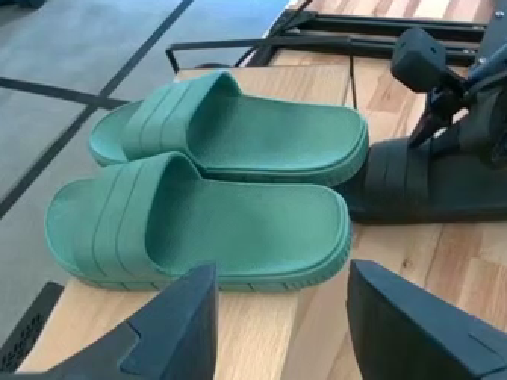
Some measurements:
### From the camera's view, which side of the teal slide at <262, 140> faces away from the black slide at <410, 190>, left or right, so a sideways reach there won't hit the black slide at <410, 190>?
left

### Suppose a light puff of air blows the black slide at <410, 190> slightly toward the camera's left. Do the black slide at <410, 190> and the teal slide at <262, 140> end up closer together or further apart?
closer together

